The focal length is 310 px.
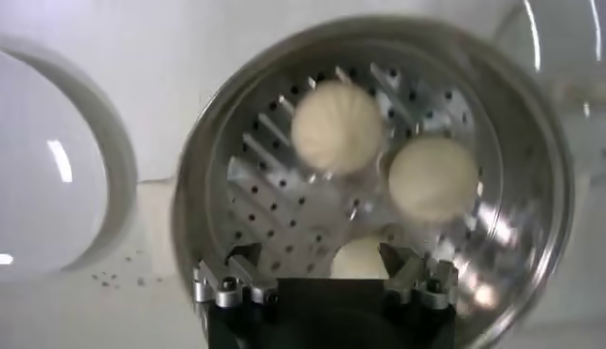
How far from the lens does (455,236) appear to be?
0.30 meters

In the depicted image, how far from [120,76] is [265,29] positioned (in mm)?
197

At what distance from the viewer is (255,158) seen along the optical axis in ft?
0.94

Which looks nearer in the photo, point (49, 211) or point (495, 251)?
point (495, 251)

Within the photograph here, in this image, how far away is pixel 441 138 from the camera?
0.864ft

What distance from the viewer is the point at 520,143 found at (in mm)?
260

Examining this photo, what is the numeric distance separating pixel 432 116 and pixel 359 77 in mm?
73

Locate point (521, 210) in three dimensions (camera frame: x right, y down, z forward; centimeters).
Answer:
(18.8, 2.8, 27.2)

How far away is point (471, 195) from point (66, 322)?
62.4cm

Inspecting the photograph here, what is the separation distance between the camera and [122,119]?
1.374 ft

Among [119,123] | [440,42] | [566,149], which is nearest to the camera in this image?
[440,42]

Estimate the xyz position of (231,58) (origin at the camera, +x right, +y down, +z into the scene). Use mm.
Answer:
(-96, -153, 400)

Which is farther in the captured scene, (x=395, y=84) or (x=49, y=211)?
(x=49, y=211)

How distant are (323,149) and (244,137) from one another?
0.08 m

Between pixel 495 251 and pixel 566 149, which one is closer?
pixel 566 149

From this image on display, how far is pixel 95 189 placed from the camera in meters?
0.43

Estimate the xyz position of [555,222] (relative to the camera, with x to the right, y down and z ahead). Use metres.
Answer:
(0.193, 0.034, 0.241)

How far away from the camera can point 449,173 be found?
249mm

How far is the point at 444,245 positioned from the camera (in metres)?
0.30

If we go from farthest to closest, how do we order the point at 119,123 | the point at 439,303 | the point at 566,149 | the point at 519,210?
the point at 119,123 → the point at 519,210 → the point at 566,149 → the point at 439,303

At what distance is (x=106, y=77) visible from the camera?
403 mm

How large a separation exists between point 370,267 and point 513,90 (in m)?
0.18

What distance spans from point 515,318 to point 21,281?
657 millimetres
